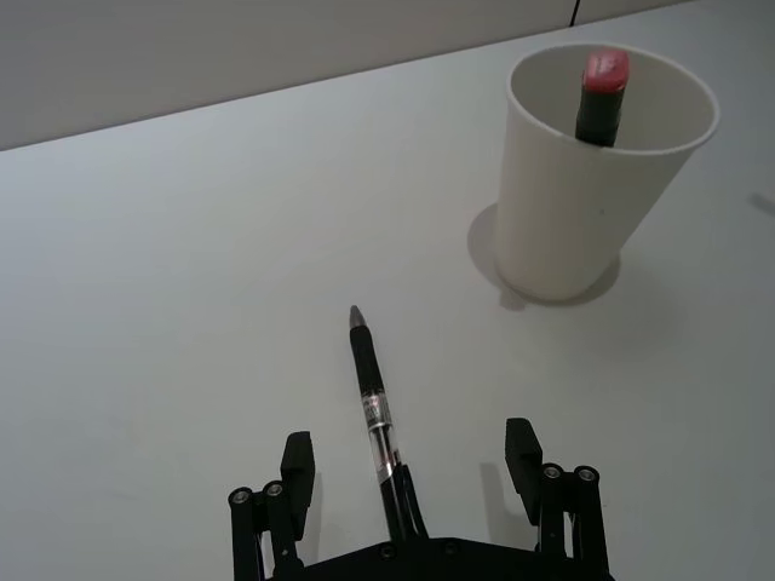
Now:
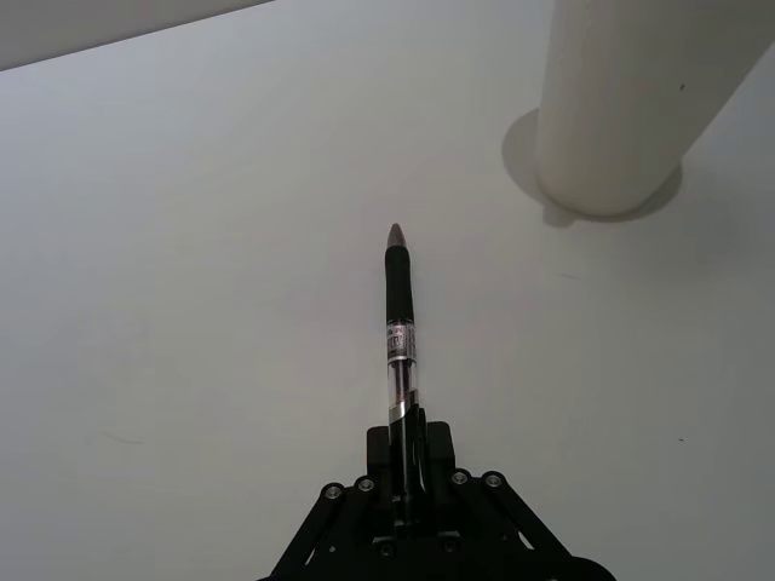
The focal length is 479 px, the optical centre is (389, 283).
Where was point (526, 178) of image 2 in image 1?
[487, 265]
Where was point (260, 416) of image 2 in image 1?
[249, 480]
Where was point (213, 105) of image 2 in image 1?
[215, 193]
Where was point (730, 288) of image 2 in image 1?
[660, 367]
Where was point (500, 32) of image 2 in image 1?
[469, 131]
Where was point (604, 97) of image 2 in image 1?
[545, 212]
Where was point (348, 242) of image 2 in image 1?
[330, 322]
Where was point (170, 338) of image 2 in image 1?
[171, 408]
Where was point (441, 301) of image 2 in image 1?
[410, 377]
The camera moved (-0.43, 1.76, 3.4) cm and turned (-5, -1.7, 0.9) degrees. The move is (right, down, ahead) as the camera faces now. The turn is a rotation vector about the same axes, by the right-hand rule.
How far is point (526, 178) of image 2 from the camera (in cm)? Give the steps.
Match in image 1: (487, 265)
Lens distortion: small
Corrected for the turn = (487, 265) rotated by (5, 1.7, -0.9) degrees = (502, 221)
Disparity in y = 221 − 178 = 43 px
Pixels from centre = 221 − 283 = -62 px
Depth = (focal length × move down − pixels from centre × move ahead) / disparity = (479 × 1.76 − (-62) × 3.4) / 43 = (843.04 − (-210.8)) / 43 = 1053.84 / 43 = 24.5 cm
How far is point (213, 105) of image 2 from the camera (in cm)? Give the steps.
Match in image 1: (215, 193)
Lens distortion: small
Corrected for the turn = (215, 193) rotated by (5, 1.7, -0.9) degrees = (226, 153)
Disparity in y = 153 − 105 = 48 px
Pixels from centre = 153 − 283 = -130 px
Depth = (focal length × move down − pixels from centre × move ahead) / disparity = (479 × 1.76 − (-130) × 3.4) / 48 = (843.04 − (-442)) / 48 = 1285.04 / 48 = 26.8 cm
